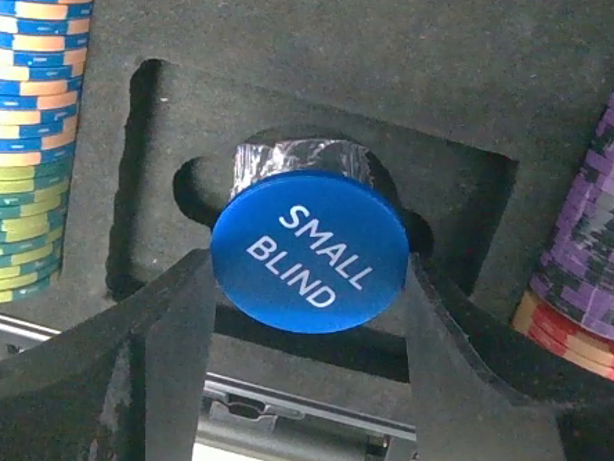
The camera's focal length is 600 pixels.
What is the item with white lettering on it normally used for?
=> It marks which player has to post the small blind in a poker game.
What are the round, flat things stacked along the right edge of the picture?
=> poker chips
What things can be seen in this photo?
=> small blind button, stacked poker chips, dark foam tray, metal case edge, gripper fingers
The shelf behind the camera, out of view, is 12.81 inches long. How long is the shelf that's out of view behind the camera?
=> The shelf is 12.81 inches long.
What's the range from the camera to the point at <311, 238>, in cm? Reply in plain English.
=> Along the camera's viewing axis, the point at <311, 238> is 13.9 cm out.
